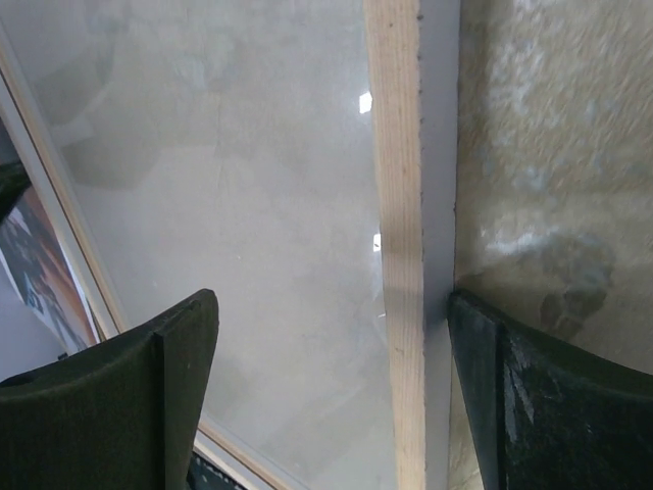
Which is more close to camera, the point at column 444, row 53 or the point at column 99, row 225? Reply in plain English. The point at column 444, row 53, by the look of it.
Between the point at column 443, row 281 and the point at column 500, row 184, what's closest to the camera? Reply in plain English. The point at column 500, row 184 is closer to the camera.
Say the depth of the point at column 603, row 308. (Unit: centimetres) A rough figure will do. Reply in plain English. It's 12 centimetres away.
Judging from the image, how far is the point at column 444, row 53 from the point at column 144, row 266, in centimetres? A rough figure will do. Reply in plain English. Around 28 centimetres.
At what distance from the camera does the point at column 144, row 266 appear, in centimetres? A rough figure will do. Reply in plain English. That's 33 centimetres.
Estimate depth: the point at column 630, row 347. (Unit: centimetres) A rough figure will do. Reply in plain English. Roughly 12 centimetres from the viewpoint.
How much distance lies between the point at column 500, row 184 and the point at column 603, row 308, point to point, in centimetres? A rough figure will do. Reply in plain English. Roughly 4 centimetres in a straight line.
